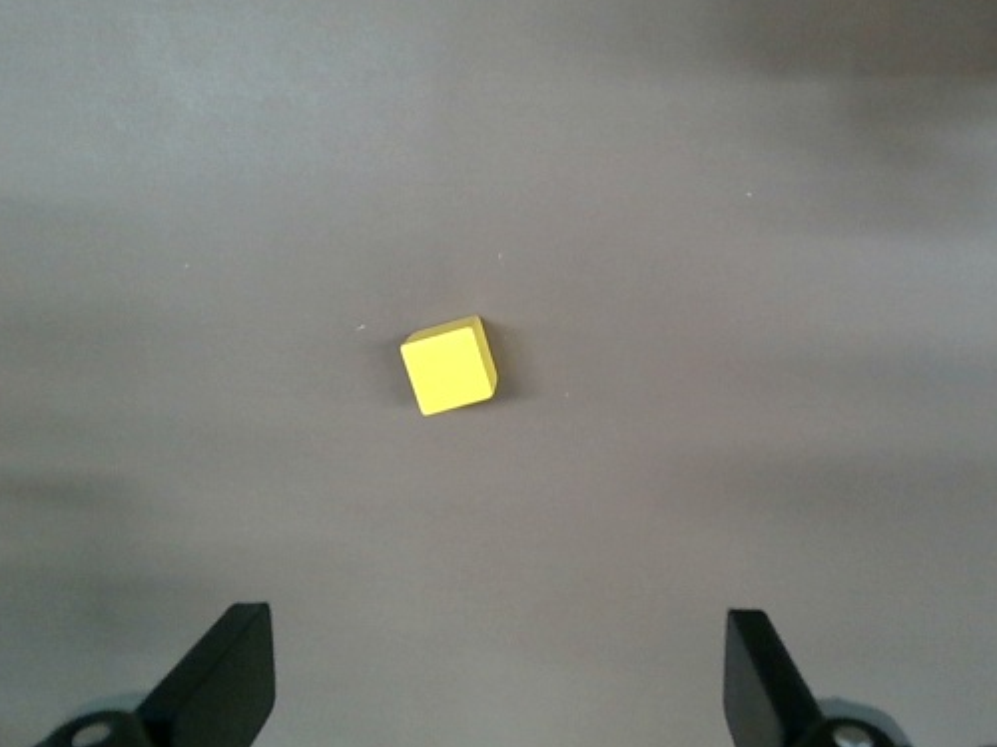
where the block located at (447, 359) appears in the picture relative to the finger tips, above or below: Above
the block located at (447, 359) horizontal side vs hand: Left
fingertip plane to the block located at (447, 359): 340 millimeters
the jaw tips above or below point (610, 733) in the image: Above
